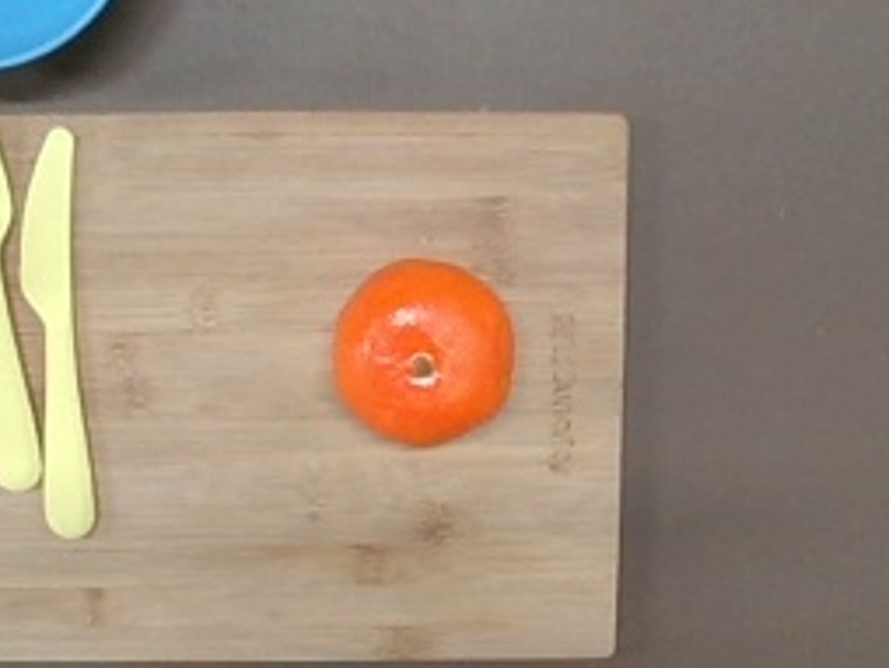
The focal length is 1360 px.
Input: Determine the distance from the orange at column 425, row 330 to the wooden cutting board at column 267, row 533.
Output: about 13.0 centimeters
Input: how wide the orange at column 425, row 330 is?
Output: about 7.0 centimeters
